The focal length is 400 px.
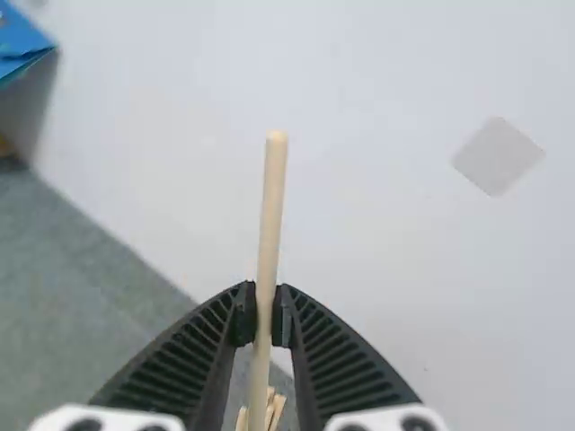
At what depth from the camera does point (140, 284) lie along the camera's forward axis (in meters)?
0.53

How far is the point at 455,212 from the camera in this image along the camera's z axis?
1.342ft

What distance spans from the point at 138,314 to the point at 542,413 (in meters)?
0.47

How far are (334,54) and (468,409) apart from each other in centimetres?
42.5

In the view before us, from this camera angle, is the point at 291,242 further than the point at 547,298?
Yes

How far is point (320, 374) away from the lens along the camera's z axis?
0.292 feet

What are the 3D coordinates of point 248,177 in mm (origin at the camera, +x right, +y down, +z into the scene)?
(-56, -46, 480)

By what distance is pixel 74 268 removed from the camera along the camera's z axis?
1.633 ft

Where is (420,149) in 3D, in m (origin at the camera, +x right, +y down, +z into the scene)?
(0.123, -0.066, 0.402)

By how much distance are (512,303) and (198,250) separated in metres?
0.38

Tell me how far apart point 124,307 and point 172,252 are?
0.312ft

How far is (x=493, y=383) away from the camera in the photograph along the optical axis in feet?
1.49

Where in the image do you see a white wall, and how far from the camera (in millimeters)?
[404, 270], 447 millimeters

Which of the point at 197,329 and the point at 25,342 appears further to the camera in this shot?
the point at 25,342

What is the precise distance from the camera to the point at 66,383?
391 mm

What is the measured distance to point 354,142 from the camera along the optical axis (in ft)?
1.39

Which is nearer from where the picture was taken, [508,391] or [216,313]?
[216,313]

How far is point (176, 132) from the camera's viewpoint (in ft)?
1.62
